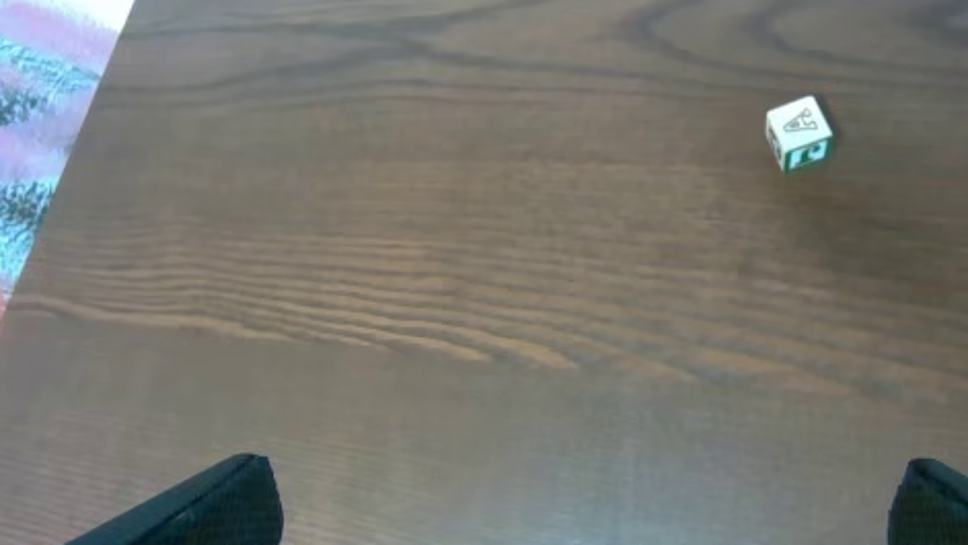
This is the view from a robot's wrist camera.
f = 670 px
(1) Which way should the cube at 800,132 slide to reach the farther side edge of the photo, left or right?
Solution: left
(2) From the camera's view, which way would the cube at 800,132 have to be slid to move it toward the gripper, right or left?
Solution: left
